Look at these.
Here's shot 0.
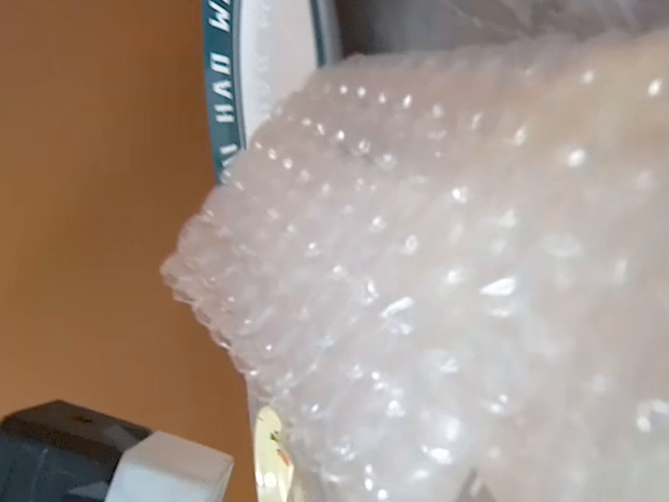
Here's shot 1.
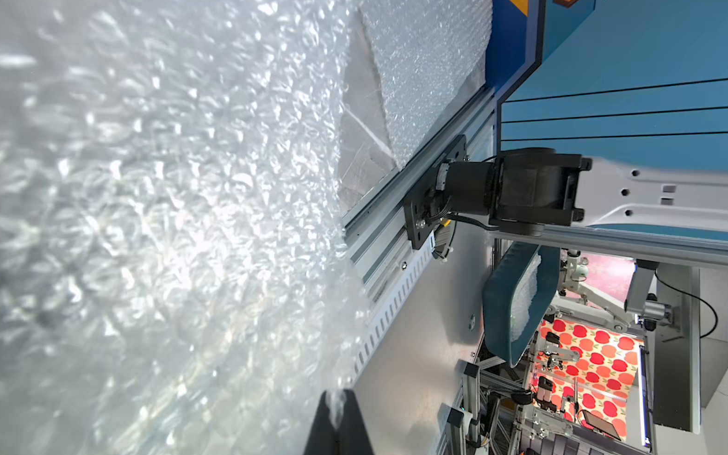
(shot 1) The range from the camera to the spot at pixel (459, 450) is 0.67 meters.
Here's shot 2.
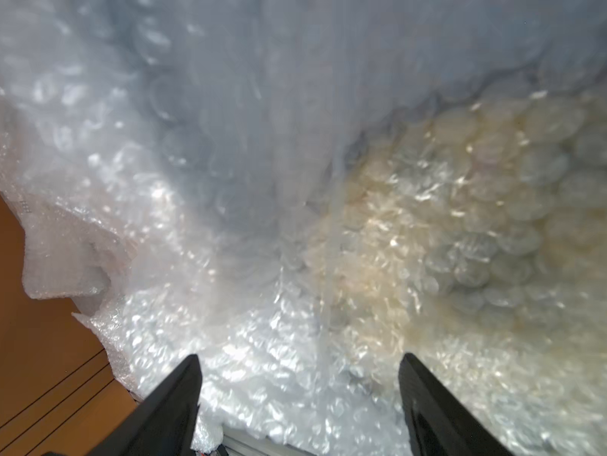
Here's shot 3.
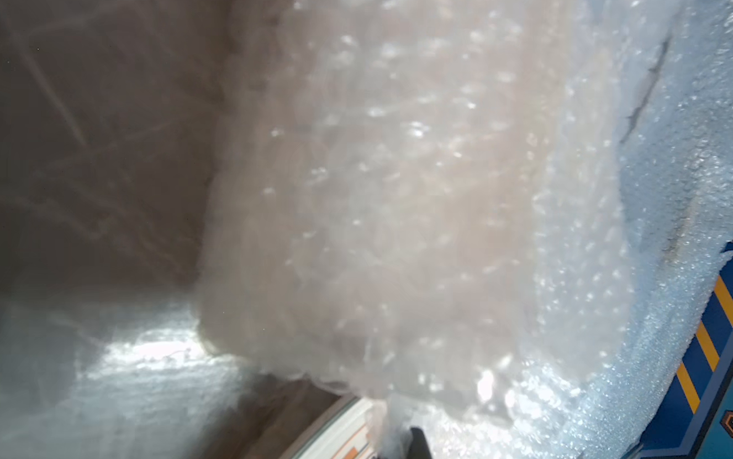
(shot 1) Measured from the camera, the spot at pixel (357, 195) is 0.27 meters away.
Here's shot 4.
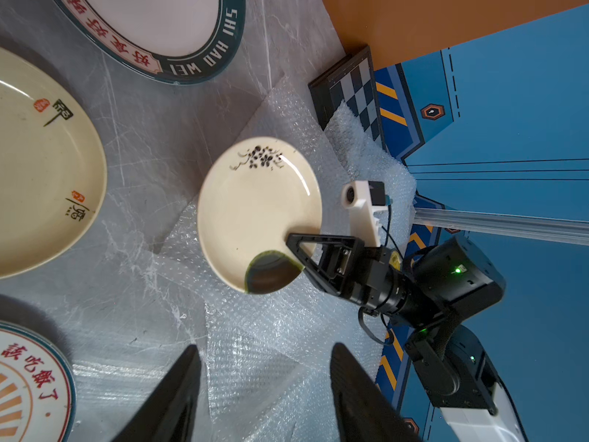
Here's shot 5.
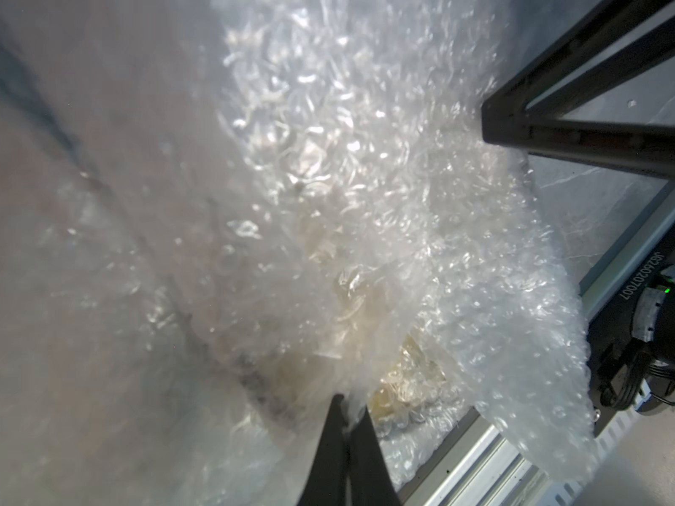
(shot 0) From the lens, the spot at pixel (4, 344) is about 0.52 meters away.
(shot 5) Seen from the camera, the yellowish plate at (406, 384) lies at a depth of 0.15 meters.
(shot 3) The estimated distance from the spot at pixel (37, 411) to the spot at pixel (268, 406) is 0.06 meters.
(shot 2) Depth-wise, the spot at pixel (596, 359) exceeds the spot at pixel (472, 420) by 0.03 meters.
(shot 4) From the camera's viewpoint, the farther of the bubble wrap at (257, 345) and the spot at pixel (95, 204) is the bubble wrap at (257, 345).
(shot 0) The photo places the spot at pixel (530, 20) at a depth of 0.14 meters.
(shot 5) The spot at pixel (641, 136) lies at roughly 0.08 meters from the camera.
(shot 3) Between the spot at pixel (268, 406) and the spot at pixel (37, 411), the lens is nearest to the spot at pixel (37, 411).
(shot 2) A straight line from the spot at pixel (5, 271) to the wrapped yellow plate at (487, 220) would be 0.82 meters long.
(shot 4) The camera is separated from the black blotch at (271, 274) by 0.28 meters.
